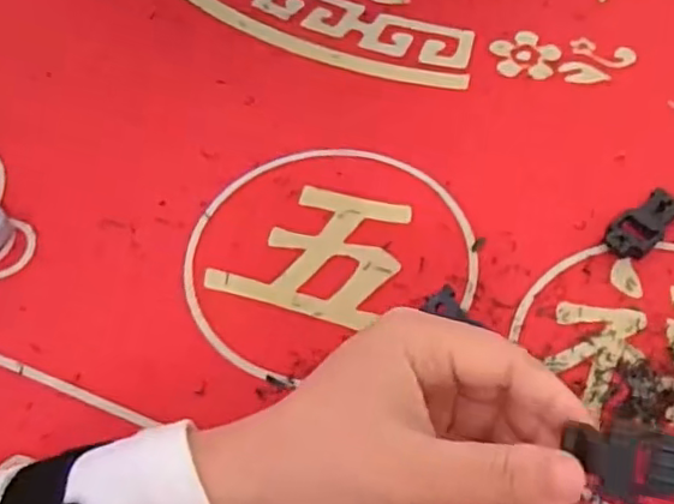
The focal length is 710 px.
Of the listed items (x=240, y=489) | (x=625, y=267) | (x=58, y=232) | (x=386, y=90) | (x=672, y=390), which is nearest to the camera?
(x=240, y=489)

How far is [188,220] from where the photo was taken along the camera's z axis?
1.234 ft

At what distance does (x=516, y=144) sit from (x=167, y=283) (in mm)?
201

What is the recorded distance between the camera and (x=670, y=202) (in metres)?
0.35

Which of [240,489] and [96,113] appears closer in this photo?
[240,489]

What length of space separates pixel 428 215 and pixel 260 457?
0.18 m

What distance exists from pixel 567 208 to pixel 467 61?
129 millimetres

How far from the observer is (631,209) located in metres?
0.35

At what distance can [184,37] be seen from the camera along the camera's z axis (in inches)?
18.75

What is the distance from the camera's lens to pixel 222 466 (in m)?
0.23

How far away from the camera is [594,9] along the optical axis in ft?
1.50

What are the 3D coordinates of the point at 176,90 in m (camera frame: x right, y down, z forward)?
(-0.100, -0.101, 0.444)

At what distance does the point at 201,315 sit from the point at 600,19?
317 mm

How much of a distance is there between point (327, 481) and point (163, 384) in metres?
0.12

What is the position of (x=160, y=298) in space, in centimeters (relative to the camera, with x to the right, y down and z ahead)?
(-8.6, 2.2, 35.2)

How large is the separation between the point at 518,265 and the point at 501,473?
15.0cm

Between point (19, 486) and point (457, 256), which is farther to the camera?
point (457, 256)

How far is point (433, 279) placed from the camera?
346mm

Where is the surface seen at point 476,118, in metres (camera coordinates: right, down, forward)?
(0.081, -0.078, 0.406)

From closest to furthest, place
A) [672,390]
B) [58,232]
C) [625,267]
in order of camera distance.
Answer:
1. [672,390]
2. [625,267]
3. [58,232]

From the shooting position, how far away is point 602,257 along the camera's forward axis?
34.4 cm

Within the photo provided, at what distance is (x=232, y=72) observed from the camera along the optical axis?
1.457 ft

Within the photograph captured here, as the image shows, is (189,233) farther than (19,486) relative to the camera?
Yes
